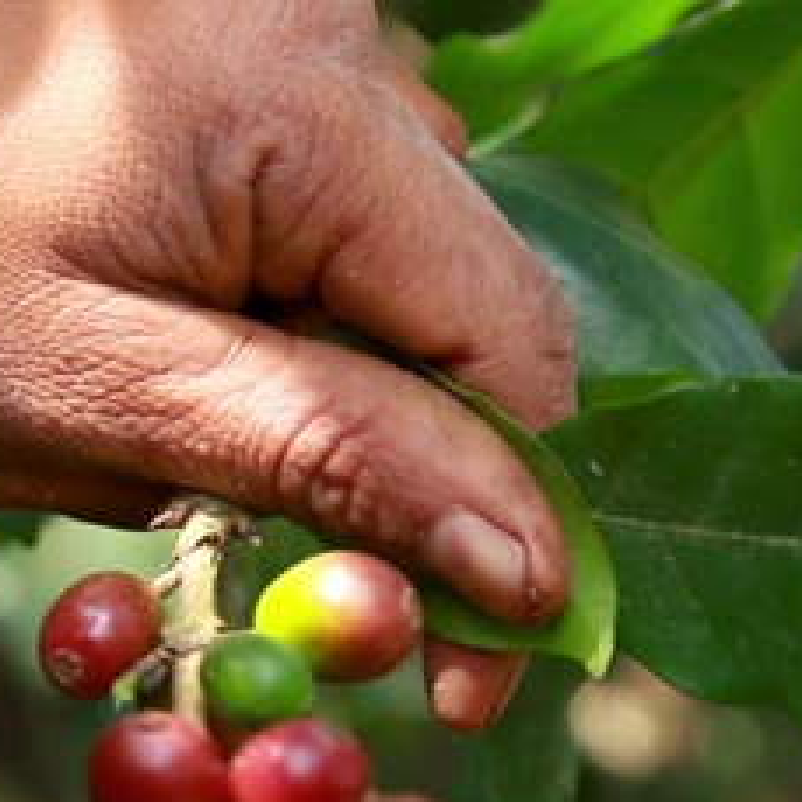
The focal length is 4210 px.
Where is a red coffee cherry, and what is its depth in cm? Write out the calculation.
Position in the image: (344, 614)
Endpoints: (257, 597), (422, 632)
Apparent size = sqrt((422 - 257)**2 + (632 - 597)**2) = 169 px
Physical size ~ 1.5 cm
Distance = focal length * physical size / apparent size = 4210 * 1.5 / 169 = 37.4 cm
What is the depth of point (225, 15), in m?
0.396
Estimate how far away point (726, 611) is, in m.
0.405
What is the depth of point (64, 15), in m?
0.401
